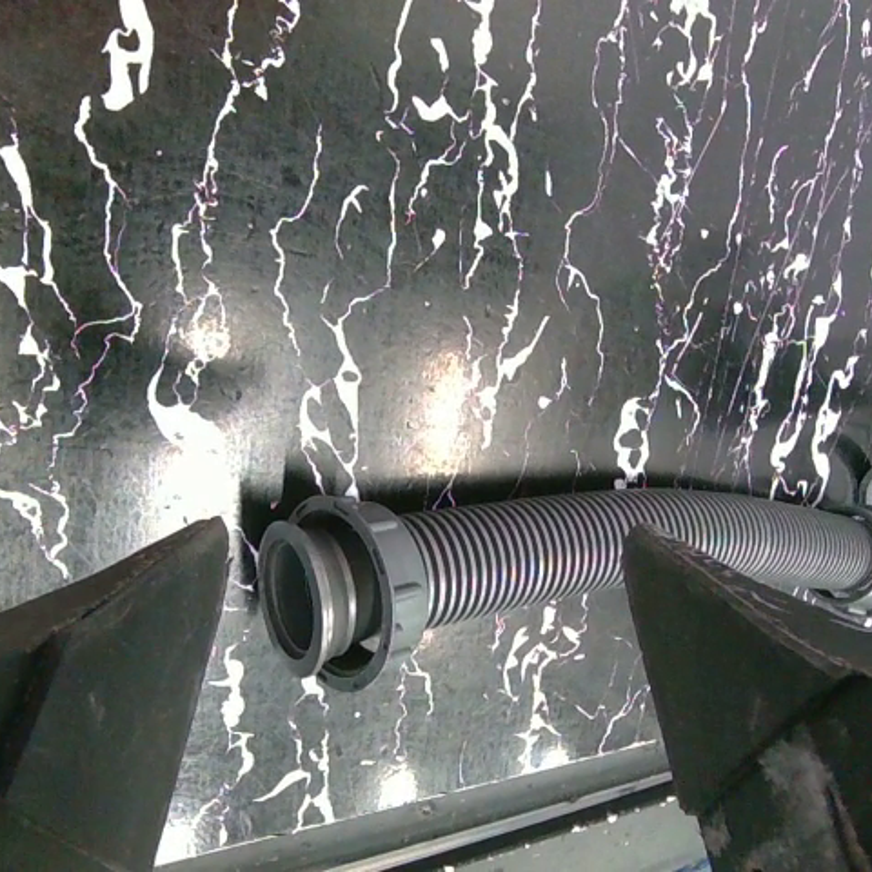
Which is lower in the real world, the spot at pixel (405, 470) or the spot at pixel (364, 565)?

spot at pixel (405, 470)

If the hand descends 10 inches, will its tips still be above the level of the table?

No.

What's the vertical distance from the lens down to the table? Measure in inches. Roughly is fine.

10

